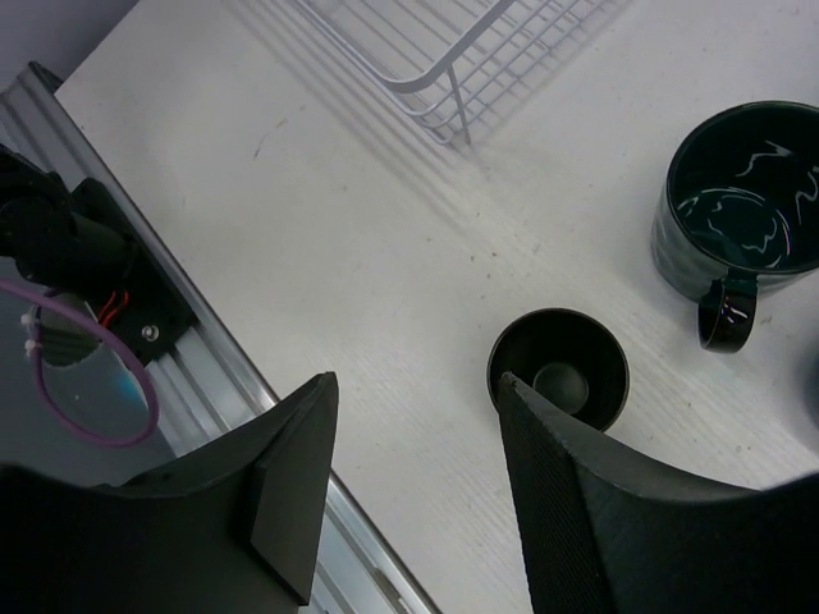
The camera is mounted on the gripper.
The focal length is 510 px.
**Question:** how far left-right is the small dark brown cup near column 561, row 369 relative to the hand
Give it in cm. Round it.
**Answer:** right: 9

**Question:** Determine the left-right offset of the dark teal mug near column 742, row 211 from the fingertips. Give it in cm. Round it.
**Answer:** right: 20

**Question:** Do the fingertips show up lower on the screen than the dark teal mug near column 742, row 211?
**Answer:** yes

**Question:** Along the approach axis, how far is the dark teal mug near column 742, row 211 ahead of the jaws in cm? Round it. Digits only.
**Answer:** 16

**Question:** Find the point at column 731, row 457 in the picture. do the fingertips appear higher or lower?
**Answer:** higher

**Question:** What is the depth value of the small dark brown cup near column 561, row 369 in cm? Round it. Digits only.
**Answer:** 31

